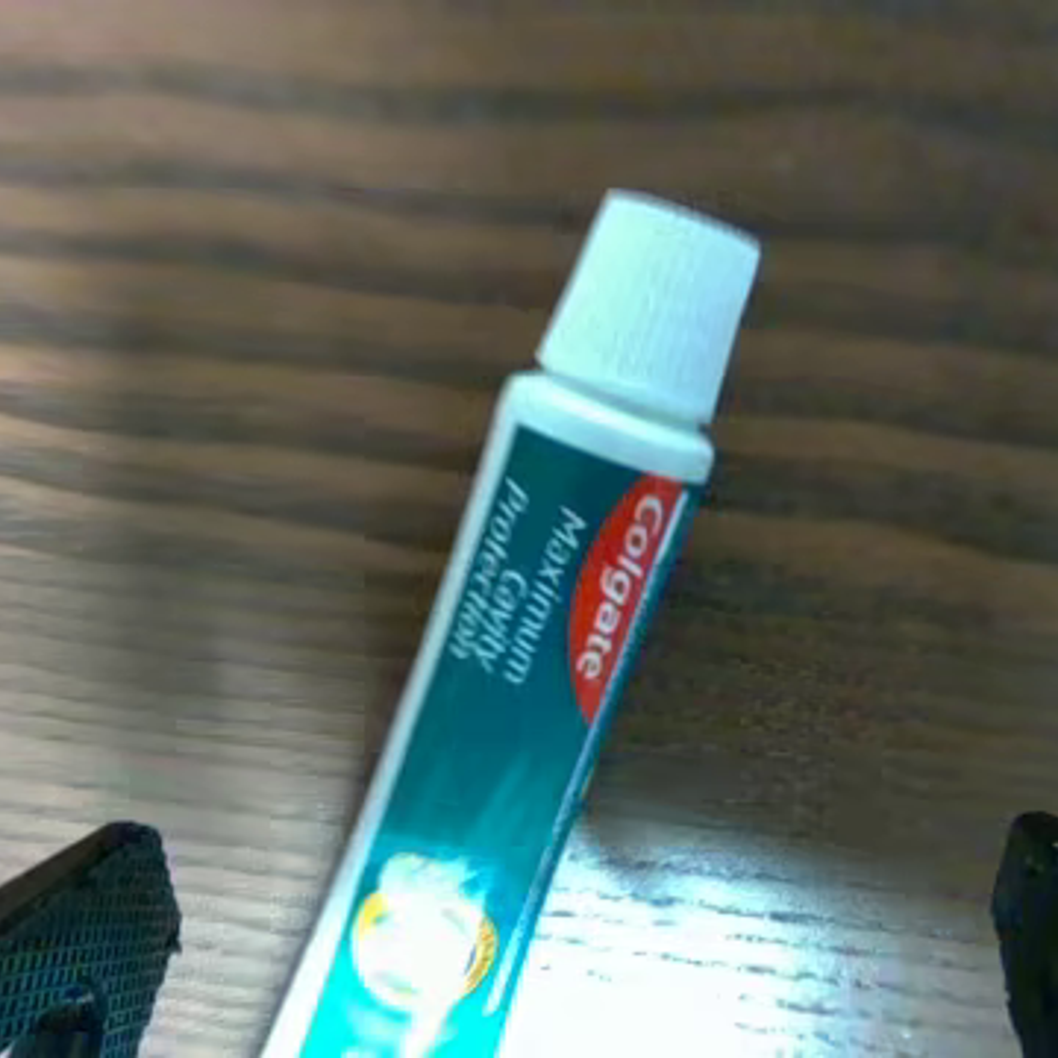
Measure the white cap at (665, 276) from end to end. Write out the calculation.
Real span ~ 1.8 cm
Opposite edges: (619, 396), (690, 212)
Span in the image = sqrt((690 - 619)**2 + (396 - 212)**2) = 197 px
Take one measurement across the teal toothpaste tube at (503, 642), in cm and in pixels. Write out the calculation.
Real span ~ 2.0 cm
Opposite edges: (431, 616), (619, 684)
Span in the image = sqrt((619 - 431)**2 + (684 - 616)**2) = 200 px
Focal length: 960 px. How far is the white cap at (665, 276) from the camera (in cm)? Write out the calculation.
Depth = focal length * real span / span in the image = 960 * 1.8 / 197 = 8.8 cm
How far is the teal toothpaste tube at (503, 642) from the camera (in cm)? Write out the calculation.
Depth = focal length * real span / span in the image = 960 * 2.0 / 200 = 9.6 cm
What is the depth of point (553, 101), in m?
0.107
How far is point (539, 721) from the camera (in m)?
0.094
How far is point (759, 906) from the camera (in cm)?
11.6
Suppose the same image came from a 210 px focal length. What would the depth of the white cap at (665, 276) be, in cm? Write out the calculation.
Depth = focal length * real span / span in the image = 210 * 1.8 / 197 = 1.9 cm
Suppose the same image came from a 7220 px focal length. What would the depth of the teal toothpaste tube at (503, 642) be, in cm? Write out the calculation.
Depth = focal length * real span / span in the image = 7220 * 2.0 / 200 = 72.2 cm
